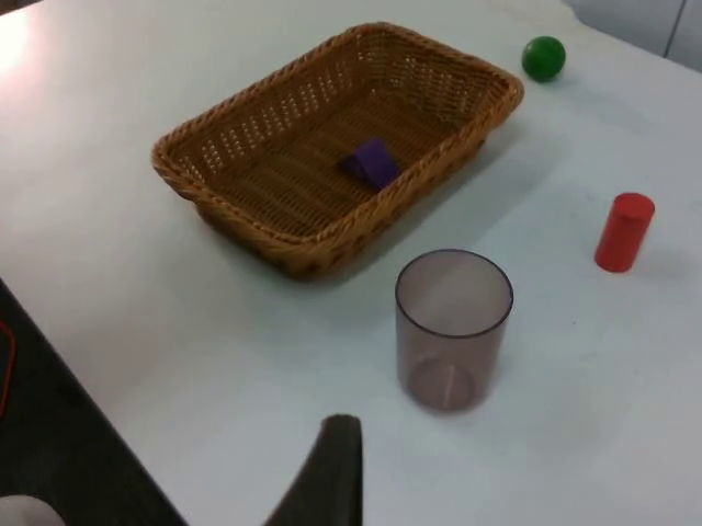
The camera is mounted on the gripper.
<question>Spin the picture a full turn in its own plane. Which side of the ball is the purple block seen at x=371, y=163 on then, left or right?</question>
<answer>Left.</answer>
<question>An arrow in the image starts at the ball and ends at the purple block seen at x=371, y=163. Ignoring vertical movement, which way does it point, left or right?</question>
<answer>Left.</answer>
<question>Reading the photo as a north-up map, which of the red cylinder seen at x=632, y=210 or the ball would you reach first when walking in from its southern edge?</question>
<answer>The red cylinder.</answer>
